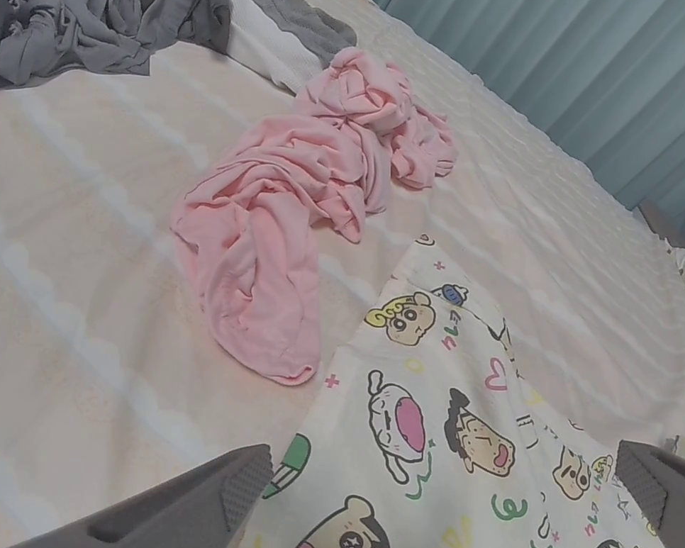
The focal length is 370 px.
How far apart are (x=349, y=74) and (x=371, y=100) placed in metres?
0.036

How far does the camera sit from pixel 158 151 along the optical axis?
27.6 cm

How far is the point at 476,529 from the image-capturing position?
0.561 ft

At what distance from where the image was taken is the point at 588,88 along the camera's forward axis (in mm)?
1014

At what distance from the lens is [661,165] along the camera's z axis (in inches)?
41.96

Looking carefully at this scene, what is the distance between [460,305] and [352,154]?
145 mm

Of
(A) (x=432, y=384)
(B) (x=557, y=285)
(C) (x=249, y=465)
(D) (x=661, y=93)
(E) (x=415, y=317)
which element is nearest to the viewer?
(C) (x=249, y=465)

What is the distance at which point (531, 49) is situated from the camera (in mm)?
1031

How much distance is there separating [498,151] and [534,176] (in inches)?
3.67

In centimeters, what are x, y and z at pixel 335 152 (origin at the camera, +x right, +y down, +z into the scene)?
(-0.8, -9.4, 28.0)

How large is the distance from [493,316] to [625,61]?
1.318 m

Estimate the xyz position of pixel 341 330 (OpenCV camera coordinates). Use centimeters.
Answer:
(-0.1, 3.8, 24.6)

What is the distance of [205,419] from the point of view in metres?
0.183

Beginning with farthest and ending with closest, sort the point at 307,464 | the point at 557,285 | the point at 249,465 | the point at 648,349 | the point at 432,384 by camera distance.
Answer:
the point at 648,349 → the point at 557,285 → the point at 432,384 → the point at 307,464 → the point at 249,465

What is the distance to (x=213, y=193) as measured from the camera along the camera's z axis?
239 mm

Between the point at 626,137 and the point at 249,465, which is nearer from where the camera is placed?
the point at 249,465

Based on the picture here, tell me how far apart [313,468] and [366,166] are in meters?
0.233

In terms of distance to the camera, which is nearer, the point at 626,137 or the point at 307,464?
the point at 307,464

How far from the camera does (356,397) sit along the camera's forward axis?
0.200 m

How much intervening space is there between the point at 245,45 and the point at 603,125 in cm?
128.4

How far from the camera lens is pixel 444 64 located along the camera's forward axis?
85.7cm

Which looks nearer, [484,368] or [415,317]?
[484,368]

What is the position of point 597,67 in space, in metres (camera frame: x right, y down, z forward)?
(0.845, -0.737, 0.958)
